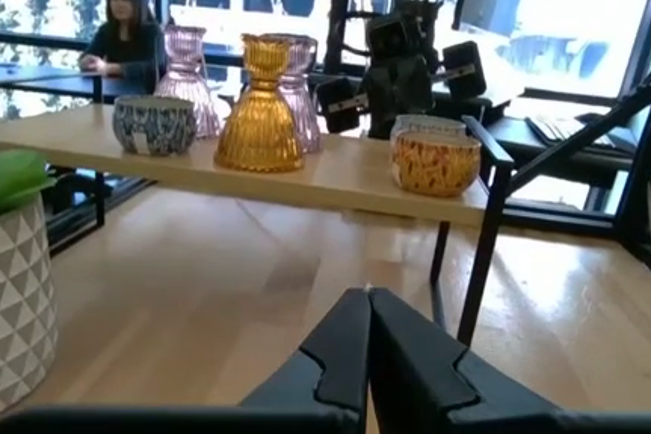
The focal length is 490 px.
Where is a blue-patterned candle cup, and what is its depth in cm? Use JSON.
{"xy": [154, 120], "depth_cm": 35.1}
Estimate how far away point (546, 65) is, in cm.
332.5
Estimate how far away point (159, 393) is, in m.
0.333
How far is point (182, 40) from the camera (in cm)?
41.3
